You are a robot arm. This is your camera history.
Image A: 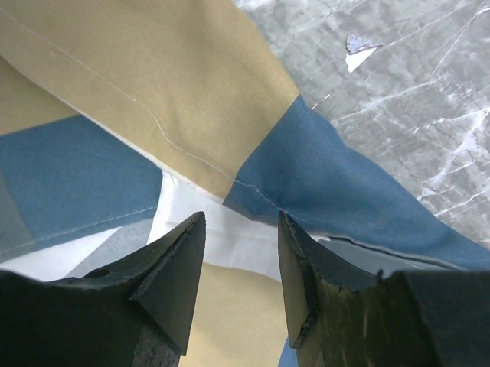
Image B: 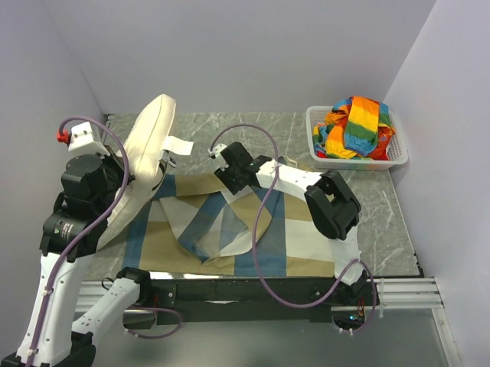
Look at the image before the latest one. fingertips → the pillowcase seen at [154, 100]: 78 mm
